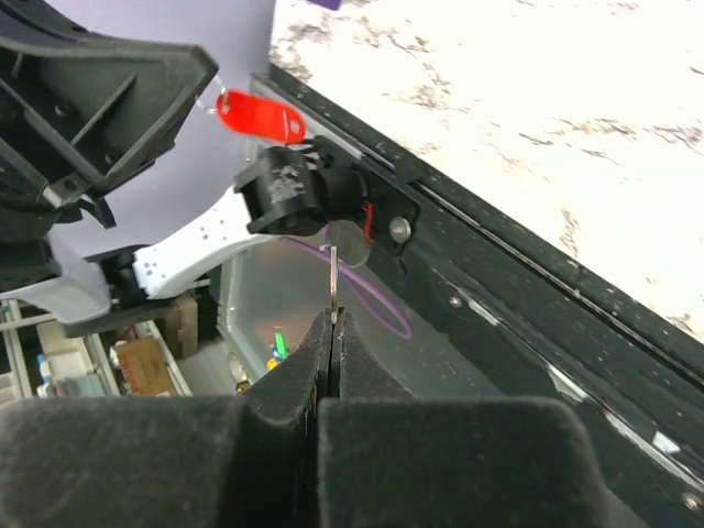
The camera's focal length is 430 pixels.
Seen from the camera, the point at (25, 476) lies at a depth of 3 cm.
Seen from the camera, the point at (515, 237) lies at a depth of 39 cm.
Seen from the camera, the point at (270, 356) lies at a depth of 84 cm.
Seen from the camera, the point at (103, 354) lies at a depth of 221 cm.
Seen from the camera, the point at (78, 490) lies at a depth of 3 cm.
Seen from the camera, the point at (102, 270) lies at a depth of 51 cm.
